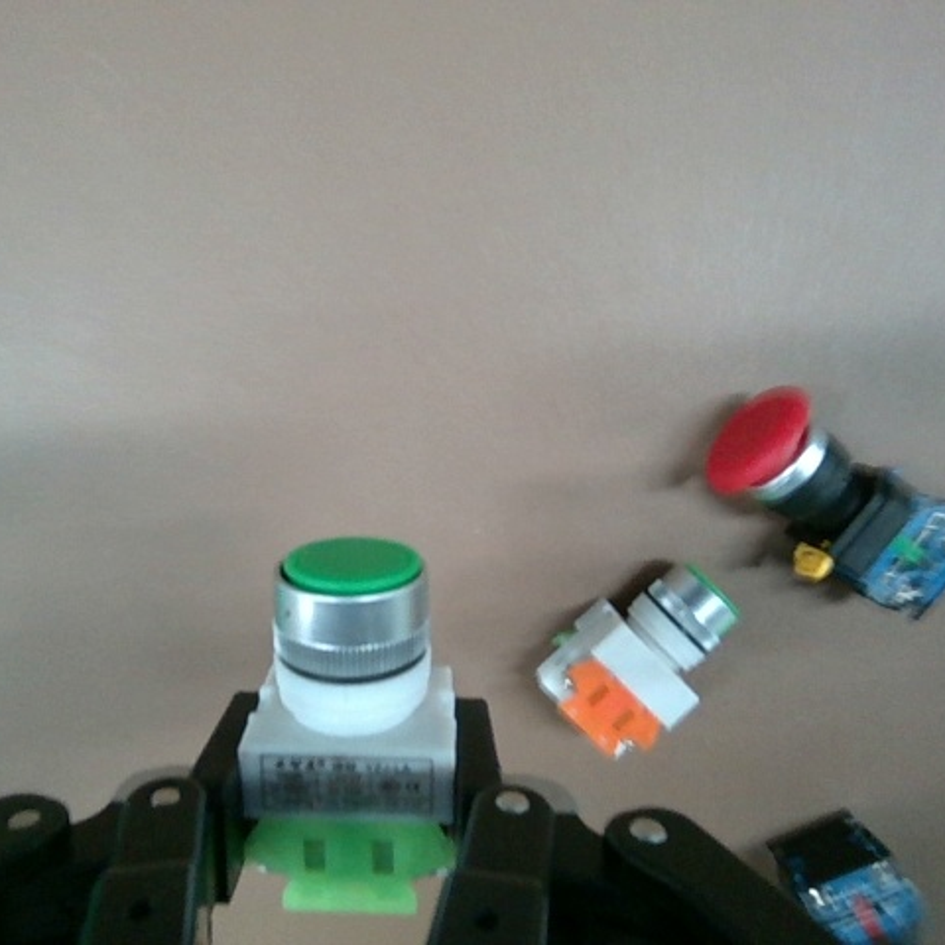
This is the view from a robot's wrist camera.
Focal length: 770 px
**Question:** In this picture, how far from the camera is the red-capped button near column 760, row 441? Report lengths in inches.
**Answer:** 9.0

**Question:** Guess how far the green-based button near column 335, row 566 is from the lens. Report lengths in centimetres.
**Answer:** 12.9

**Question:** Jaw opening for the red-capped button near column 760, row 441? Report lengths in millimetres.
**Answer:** 38

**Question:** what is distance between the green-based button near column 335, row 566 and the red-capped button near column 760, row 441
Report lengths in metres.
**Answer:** 0.156

